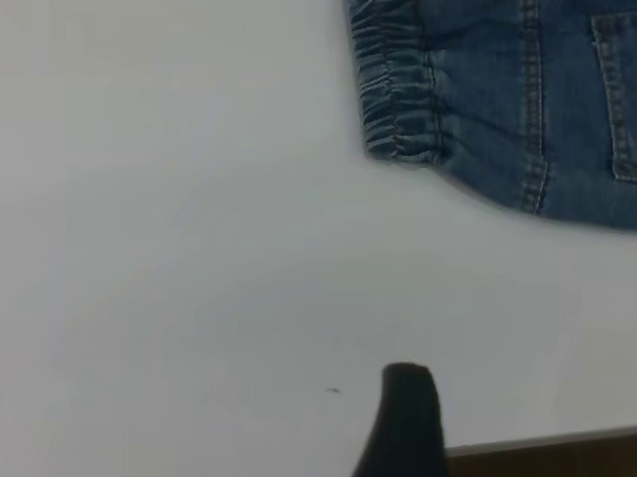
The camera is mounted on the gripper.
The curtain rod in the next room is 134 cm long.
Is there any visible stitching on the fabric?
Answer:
Yes, there are stitched seams on it.
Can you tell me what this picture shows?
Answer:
A piece of blue denim with a gathered edge lies on a pale surface, with a blurry dark shape at the bottom and a strip of brown in the lower right corner.
The waistband near (393, 54) is how far from the camera? Reply in plain English.
Answer:
It's about 0.481 m away.
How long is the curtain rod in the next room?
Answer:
134 cm
is the surface at (27, 97) more distant from the lens than the surface at (386, 297)
Answer:
yes
whats closer to the camera the surface at (14, 398) or the surface at (215, 126)
Reply in plain English.
Answer:
The nearer one is the surface at (14, 398).
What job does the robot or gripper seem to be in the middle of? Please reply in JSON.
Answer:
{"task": "handling or folding a piece of clothing on a table", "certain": false}
